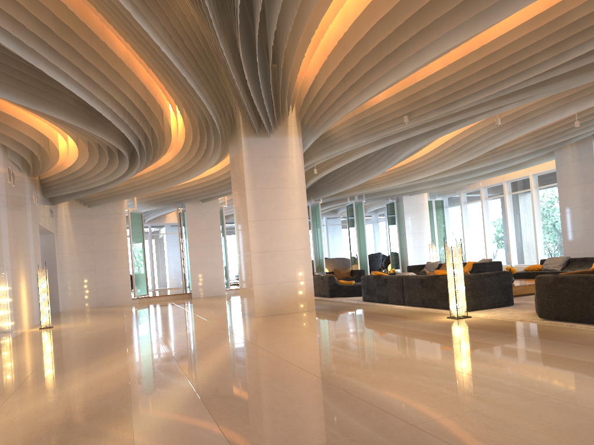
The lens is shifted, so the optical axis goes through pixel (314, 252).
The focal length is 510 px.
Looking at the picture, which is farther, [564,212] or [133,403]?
[564,212]

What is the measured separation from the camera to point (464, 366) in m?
4.34

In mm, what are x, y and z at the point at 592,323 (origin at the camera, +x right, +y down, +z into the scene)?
(3145, 803, 5825)

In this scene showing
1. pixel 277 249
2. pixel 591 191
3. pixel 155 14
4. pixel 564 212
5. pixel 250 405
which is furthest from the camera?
pixel 564 212

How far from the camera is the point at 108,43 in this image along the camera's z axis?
654 centimetres

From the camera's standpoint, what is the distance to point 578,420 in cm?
281

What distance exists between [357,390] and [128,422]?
1620mm

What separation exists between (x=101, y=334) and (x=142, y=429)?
6.39m

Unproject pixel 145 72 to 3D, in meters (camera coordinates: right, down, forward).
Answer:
(-2.66, -2.83, 8.09)

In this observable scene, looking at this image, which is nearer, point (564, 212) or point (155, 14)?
point (155, 14)

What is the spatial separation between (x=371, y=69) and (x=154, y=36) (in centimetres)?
335

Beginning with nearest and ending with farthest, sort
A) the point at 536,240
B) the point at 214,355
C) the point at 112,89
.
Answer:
the point at 214,355, the point at 112,89, the point at 536,240

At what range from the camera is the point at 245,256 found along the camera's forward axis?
10.4 meters

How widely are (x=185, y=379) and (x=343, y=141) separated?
8.09m

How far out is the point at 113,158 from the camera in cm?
1246

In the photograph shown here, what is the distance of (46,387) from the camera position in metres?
4.86

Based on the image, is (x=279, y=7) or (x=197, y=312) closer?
(x=279, y=7)

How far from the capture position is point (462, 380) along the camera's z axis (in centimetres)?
388

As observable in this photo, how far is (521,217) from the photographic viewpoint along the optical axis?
63.7ft

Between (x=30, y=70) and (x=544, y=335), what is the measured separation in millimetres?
7345

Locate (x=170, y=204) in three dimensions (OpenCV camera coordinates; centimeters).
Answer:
(-544, -178, 1934)

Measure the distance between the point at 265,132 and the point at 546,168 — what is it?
466 inches

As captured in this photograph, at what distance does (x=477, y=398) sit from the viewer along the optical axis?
3385mm
